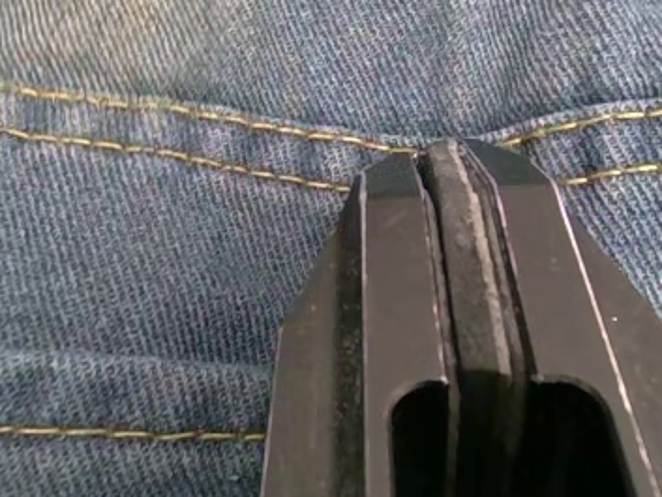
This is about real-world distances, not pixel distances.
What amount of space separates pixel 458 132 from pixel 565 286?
0.144ft

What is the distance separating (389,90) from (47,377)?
0.06 metres

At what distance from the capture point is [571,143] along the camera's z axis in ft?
0.32

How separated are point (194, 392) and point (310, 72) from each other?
48 mm

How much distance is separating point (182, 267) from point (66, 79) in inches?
1.32

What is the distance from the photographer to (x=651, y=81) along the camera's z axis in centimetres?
9.7

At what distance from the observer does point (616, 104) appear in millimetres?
96

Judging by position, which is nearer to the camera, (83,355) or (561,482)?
(561,482)

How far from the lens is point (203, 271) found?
0.10m

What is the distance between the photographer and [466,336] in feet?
0.20

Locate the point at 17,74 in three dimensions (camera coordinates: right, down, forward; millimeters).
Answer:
(-45, -25, 106)

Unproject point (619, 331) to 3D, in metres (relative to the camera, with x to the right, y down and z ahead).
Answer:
(0.025, 0.007, 0.061)

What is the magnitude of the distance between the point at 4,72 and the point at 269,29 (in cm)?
3.8

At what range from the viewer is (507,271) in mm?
66

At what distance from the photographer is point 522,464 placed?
0.207 ft

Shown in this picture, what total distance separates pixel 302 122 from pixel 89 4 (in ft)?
0.13

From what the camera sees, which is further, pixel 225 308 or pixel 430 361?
pixel 225 308

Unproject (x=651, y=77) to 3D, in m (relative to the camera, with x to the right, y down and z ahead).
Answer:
(0.044, -0.024, 0.098)

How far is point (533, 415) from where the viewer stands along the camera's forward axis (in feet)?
0.20

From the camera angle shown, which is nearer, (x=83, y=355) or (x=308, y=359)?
(x=308, y=359)

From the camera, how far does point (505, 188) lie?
0.07m
